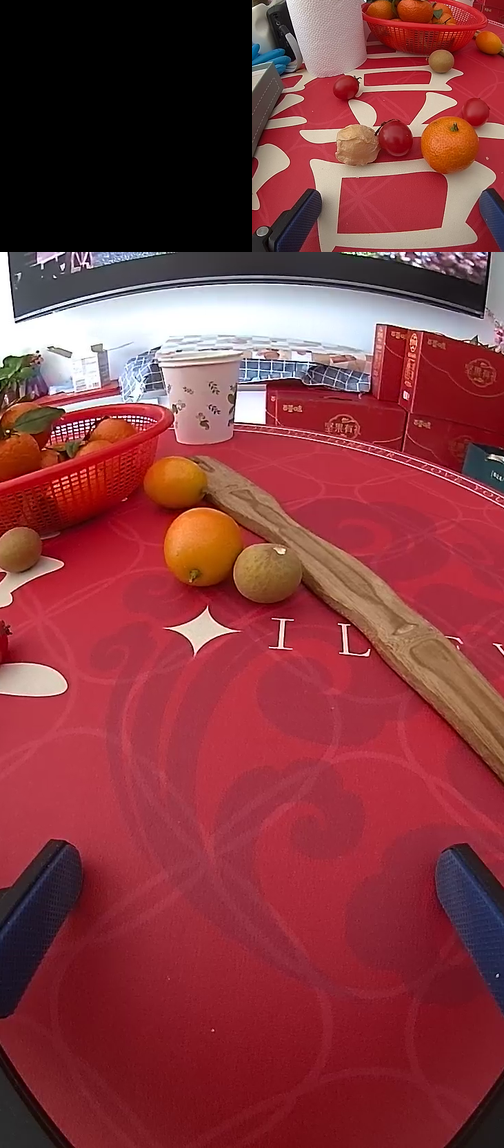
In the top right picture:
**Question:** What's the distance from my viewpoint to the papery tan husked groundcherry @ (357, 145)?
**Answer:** Approx. 4.4 in.

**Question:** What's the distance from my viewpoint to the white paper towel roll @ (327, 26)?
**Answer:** Approx. 5.6 in.

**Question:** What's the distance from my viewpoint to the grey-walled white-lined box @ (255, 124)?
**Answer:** Approx. 4.9 in.

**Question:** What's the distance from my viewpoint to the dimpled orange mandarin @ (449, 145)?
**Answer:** Approx. 4.0 in.

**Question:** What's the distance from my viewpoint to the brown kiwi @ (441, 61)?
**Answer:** Approx. 6.7 in.

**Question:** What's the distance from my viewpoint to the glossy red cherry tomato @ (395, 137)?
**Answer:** Approx. 4.6 in.

